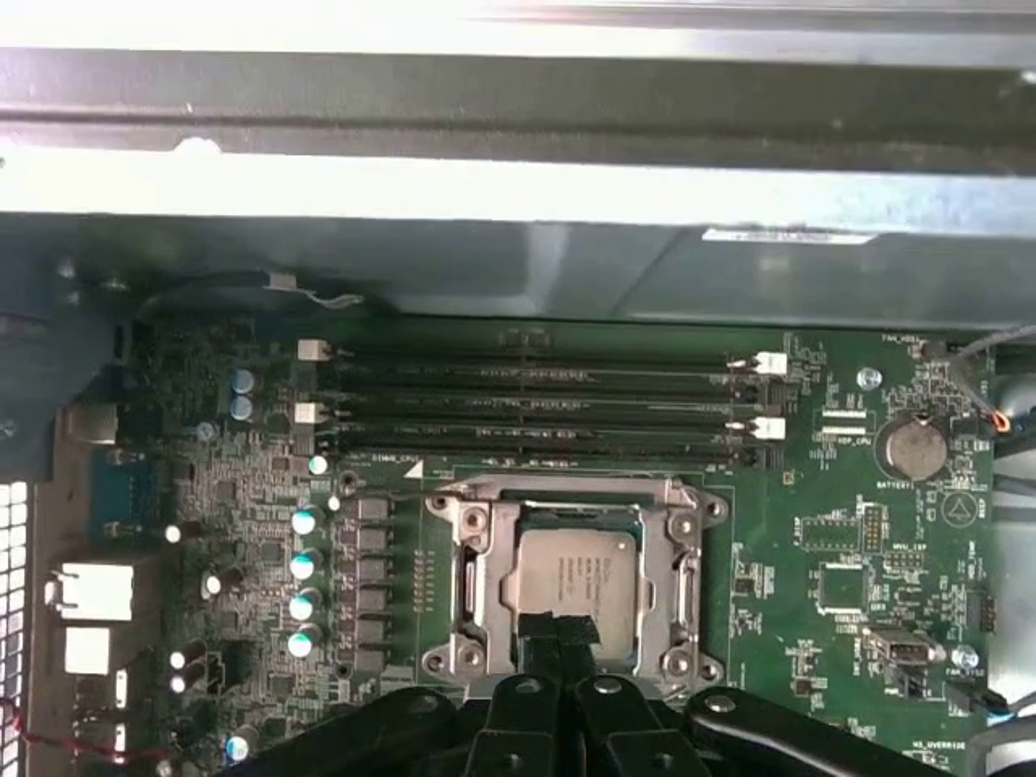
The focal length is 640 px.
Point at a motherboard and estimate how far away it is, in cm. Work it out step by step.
Pixel: (373, 489)
Endpoints: (164, 542), (989, 540)
Span in pixels = sqrt((989 - 164)^2 + (542 - 540)^2) = 825 px
Actual span: about 28.8 cm
Distance = focal length * actual span / span in pixels = 640 * 28.8 / 825 = 22.3 cm
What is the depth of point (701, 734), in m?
0.106
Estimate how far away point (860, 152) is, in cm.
7.3
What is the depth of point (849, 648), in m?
0.223
